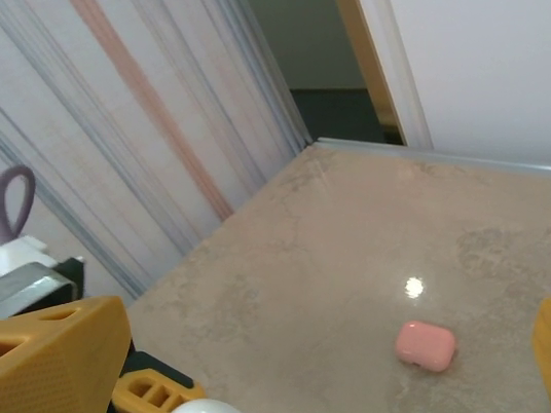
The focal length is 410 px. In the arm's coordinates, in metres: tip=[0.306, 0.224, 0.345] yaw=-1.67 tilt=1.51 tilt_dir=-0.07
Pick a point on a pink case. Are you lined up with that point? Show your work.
Pink case: at (427, 345)
Going straight down, the gripper lands: below the image
Offset right in the image ≈ -0.011 m
Offset up in the image ≈ 0.201 m
Image right, in the arm's axes = (cos(yaw), sin(yaw)) = (cos(-1.67), sin(-1.67)) = (-0.099, -0.995)
Image up, in the arm's axes = (-sin(yaw), cos(yaw)) = (0.995, -0.099)
Move = offset right × image right + offset up × image up = -0.011 × (-0.099, -0.995) + 0.201 × (0.995, -0.099) = (0.201, -0.009) m
Target = tip + move = (0.306, 0.224) + (0.201, -0.009) = (0.507, 0.215) m
Distance to move = √(0.201² + (-0.009)²) = 0.201 m
Lined up (within 0.02 m)? 0.201 ≥ 0.02, so no
